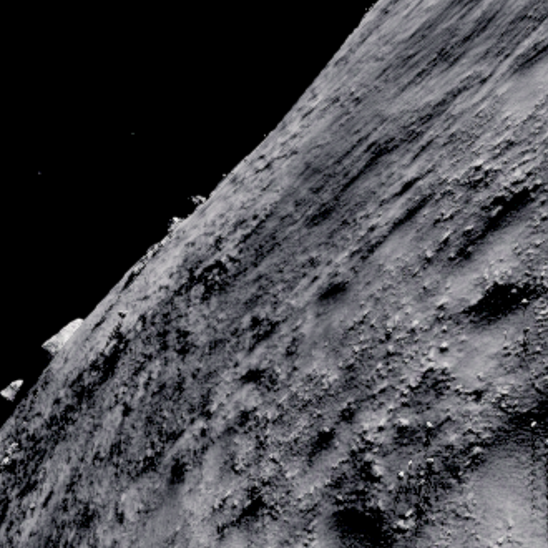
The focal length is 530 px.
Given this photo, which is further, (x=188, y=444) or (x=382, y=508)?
(x=188, y=444)

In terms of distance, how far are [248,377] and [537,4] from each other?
749 cm

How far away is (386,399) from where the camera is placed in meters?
5.07

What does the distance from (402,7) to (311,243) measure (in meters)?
14.9

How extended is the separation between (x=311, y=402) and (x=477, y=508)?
10.3ft

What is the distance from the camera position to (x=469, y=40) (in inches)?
420

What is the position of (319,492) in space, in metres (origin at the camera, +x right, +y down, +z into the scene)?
(0.34, 1.86, 5.22)

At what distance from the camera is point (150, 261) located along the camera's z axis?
150 ft

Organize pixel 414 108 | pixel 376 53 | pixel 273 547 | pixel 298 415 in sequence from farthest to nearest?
1. pixel 376 53
2. pixel 414 108
3. pixel 298 415
4. pixel 273 547

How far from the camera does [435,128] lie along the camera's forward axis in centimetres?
893

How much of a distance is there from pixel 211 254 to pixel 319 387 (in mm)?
14754

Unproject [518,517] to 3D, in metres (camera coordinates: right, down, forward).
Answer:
(1.19, 1.18, 3.19)

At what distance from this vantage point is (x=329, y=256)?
9.68 meters

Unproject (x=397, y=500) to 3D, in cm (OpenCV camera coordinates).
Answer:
(80, 150, 417)

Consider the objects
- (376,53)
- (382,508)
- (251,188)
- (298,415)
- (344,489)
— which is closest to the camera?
(382,508)

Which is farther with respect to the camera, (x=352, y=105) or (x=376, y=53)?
(x=376, y=53)

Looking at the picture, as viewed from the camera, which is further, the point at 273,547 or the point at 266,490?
the point at 266,490

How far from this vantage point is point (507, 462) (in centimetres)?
346

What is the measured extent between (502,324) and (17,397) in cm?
6283

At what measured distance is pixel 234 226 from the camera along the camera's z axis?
66.9 feet

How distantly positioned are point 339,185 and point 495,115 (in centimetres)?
548

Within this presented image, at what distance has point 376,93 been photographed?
14910 millimetres

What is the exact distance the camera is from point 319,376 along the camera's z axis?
6759 mm
